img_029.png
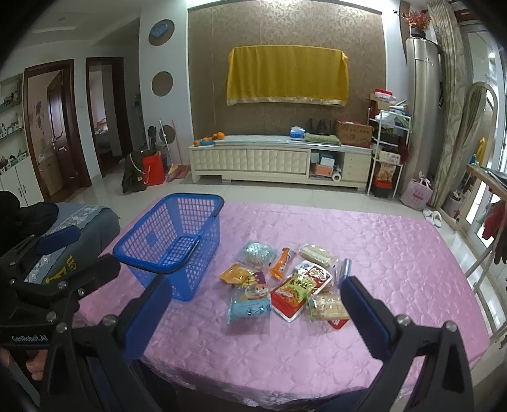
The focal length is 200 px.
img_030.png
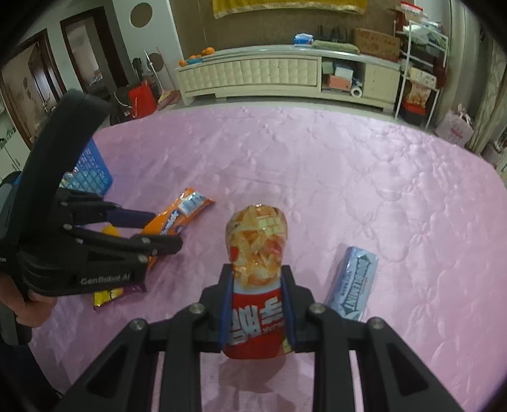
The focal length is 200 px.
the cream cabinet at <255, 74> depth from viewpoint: 122.3cm.
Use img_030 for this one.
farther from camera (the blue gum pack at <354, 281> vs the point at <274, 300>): The blue gum pack at <354, 281>.
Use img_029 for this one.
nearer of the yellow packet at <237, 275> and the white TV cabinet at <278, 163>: The yellow packet.
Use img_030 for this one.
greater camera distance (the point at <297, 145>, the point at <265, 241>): The point at <297, 145>.
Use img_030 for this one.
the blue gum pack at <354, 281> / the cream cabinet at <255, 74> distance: 148.8cm.
